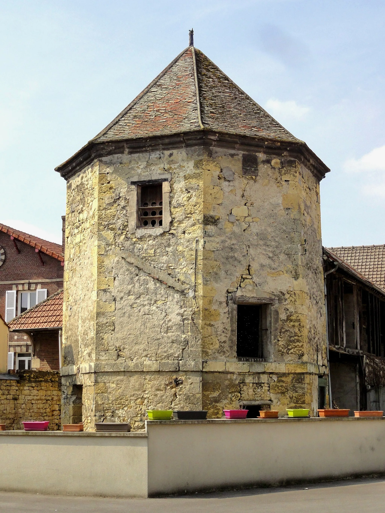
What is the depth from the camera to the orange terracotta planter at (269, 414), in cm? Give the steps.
Edges: (259, 414), (278, 414)
Real span across the view: about 31.7 cm
Apparent span = 278 - 259 = 19 px
Focal length: about 680 px
Distance from the camera = focal length * real span / apparent span = 680 * 31.7 / 19 = 1134.5 cm
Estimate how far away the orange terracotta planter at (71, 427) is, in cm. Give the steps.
Edges: (62, 427), (83, 427)
Real span across the view: about 34.5 cm
Apparent span = 83 - 62 = 21 px
Distance from the camera = focal length * real span / apparent span = 680 * 34.5 / 21 = 1117.1 cm
